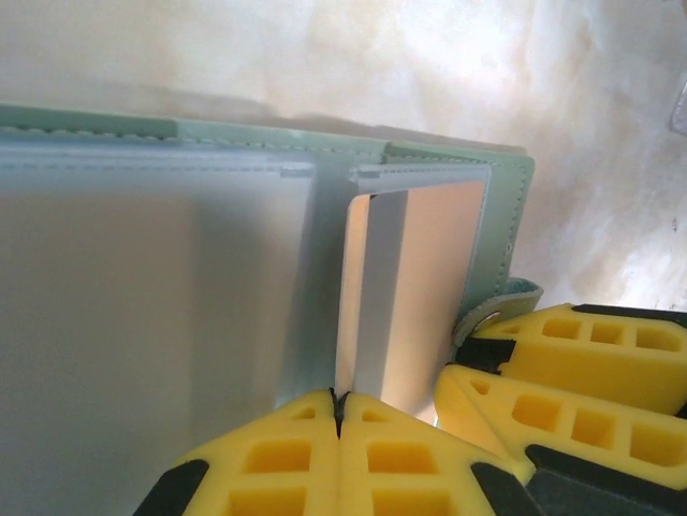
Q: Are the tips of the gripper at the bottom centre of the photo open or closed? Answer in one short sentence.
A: The gripper's tips are closed together.
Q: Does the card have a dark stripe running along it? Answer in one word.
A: Yes
Q: Point (142, 382) further away than the tan-gold card at (429, 280)? (yes/no)
A: no
Q: How far is point (495, 235) from me, looking through this camera?
A: That's 5 inches.
Q: Does point (158, 184) fall at a range of less than 5 inches from the camera? (yes/no)
A: yes
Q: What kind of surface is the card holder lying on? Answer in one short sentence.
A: It is lying on a pale, marbled surface with cream and beige tones.
